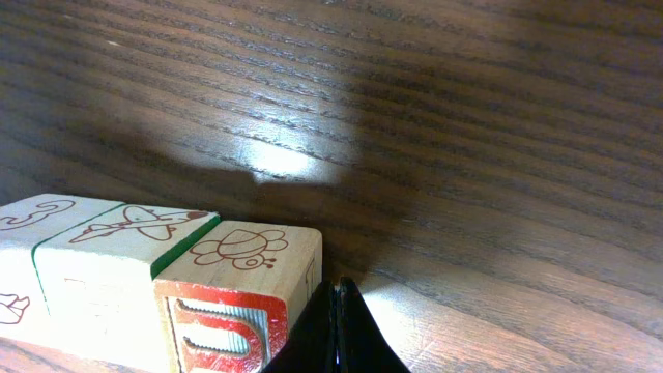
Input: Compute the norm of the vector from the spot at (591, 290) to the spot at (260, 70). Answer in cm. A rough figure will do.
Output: 10 centimeters
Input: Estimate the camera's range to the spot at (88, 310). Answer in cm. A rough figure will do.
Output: 8 centimeters
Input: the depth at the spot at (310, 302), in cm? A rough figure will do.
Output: 8 centimeters
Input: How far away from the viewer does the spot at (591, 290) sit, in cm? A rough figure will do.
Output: 9 centimeters
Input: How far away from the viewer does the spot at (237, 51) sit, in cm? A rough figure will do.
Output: 8 centimeters
